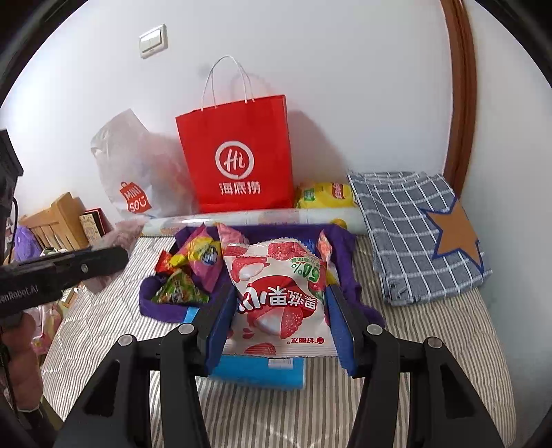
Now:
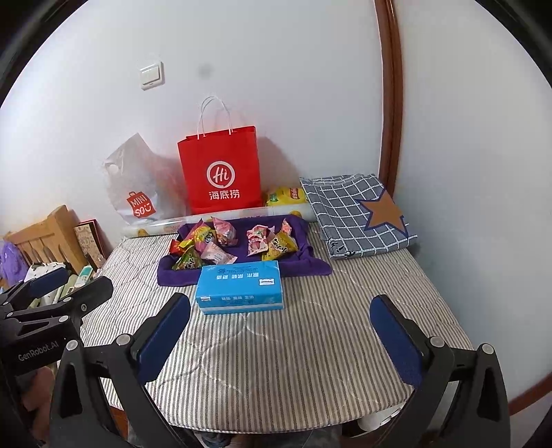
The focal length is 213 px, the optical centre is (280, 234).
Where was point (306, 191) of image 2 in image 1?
[356, 191]
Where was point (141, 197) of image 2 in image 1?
[134, 189]
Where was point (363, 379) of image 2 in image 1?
out of view
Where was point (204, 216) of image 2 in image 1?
[212, 217]
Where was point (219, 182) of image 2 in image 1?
[232, 170]
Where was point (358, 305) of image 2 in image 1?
hidden
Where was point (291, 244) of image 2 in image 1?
[330, 276]
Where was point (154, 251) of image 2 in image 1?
[146, 260]
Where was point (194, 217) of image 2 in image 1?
[198, 218]
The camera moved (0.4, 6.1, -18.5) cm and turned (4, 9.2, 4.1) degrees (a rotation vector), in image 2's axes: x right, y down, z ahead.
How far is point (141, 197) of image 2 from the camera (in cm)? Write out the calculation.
Same point in image 1: (134, 189)
Lens distortion: too large to triangulate
Estimated depth ≈ 55.4 cm
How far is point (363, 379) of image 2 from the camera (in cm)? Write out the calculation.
Same point in image 1: out of view, so can't triangulate
Estimated depth ≈ 25.5 cm
